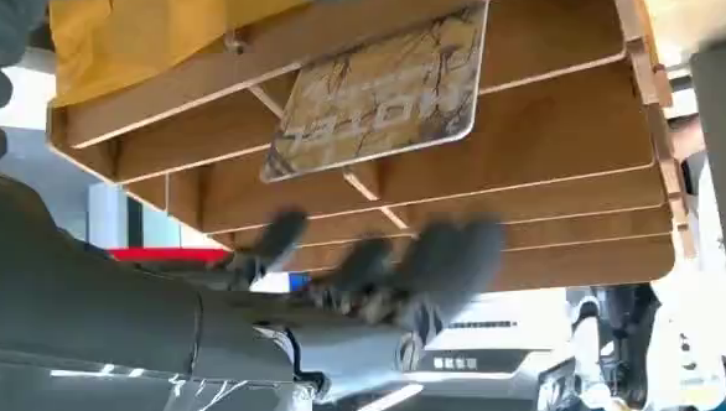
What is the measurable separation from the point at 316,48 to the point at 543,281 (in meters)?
0.168

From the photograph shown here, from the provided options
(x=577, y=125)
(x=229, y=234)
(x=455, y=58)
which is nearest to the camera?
(x=455, y=58)

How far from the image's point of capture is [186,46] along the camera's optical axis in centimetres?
17.7

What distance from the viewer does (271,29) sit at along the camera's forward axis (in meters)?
0.160

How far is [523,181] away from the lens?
192mm

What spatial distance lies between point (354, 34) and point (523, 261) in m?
0.162

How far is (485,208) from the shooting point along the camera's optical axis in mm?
226

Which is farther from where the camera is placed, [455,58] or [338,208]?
[338,208]

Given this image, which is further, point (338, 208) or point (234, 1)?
point (338, 208)

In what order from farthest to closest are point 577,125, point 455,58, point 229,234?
1. point 229,234
2. point 577,125
3. point 455,58

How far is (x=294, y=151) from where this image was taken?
130mm

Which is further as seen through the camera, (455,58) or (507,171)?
(507,171)

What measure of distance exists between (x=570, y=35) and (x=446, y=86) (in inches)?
1.96

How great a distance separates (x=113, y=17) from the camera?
7.93 inches

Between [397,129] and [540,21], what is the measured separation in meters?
0.062

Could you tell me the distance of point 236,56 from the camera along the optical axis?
0.547 ft

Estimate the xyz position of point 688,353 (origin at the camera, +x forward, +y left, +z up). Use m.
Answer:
(1.794, -1.090, -0.496)

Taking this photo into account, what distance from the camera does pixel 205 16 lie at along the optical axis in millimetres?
169

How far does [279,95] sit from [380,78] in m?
0.053

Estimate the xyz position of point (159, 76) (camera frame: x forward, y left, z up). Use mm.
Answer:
(190, 73, 46)

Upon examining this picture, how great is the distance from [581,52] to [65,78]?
19.3 centimetres

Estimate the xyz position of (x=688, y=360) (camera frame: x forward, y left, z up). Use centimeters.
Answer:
(179.2, -108.8, -52.0)

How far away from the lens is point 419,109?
0.376ft
